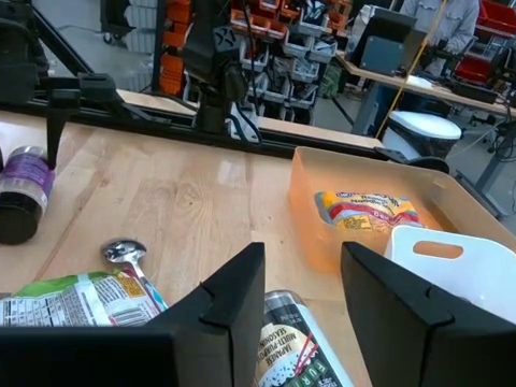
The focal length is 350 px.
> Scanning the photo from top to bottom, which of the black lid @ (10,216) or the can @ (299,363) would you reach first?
The black lid
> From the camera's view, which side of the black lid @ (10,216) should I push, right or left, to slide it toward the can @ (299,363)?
Left
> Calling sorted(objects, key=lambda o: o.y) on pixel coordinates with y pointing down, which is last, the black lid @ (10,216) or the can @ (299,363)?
The can
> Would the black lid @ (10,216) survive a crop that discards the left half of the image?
No
